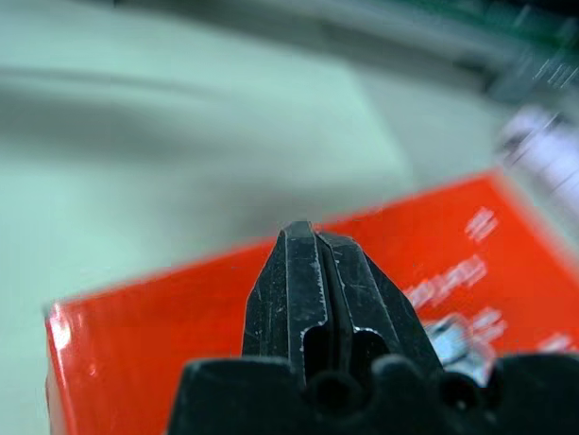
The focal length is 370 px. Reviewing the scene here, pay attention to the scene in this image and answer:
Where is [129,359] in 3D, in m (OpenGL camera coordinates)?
(-0.049, -0.043, -0.113)

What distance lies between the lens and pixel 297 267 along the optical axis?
0.247 ft

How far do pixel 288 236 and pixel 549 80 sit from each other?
46.5 centimetres

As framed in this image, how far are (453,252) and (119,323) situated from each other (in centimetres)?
13.3

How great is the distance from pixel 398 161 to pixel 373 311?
10.98 inches

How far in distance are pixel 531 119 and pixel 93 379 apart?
0.397 meters

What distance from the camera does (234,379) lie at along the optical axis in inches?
2.08

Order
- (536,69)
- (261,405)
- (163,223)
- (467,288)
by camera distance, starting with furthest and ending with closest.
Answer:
1. (536,69)
2. (163,223)
3. (467,288)
4. (261,405)

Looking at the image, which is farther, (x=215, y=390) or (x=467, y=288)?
(x=467, y=288)

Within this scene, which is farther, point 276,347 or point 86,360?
point 86,360

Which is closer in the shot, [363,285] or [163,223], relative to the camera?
[363,285]

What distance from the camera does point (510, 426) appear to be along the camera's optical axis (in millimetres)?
47

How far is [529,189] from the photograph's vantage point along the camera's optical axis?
1.142 ft

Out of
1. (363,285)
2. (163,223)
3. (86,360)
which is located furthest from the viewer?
(163,223)

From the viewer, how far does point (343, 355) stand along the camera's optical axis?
0.208 feet

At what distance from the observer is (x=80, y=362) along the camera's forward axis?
0.358 ft

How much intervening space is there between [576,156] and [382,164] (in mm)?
169

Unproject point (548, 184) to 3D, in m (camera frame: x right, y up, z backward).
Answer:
(0.230, 0.029, -0.332)

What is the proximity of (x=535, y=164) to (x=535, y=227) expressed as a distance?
0.196 metres

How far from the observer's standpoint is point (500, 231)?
17.2 cm

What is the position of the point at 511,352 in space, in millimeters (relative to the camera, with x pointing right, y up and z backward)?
(88, -53, -147)

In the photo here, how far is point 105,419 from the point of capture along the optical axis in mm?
103

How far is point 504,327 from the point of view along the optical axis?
0.488 feet
